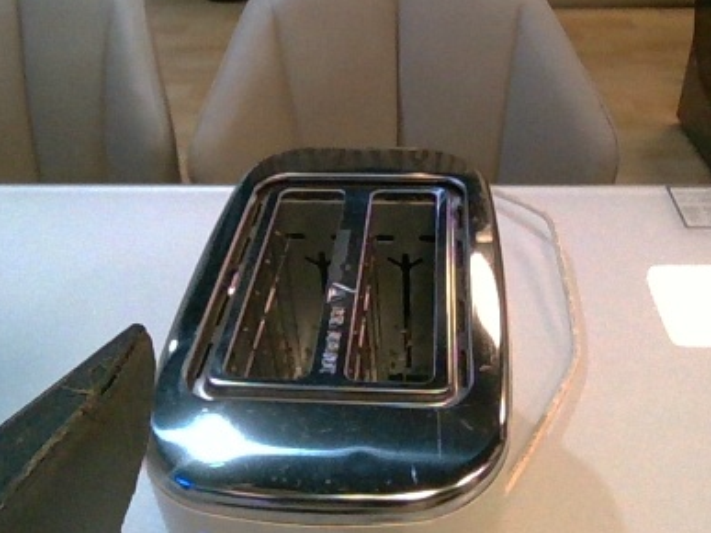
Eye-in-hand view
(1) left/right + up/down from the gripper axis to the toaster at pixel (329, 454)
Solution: 1.2 in to the left, 5.9 in down
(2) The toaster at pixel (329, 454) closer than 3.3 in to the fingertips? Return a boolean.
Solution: False
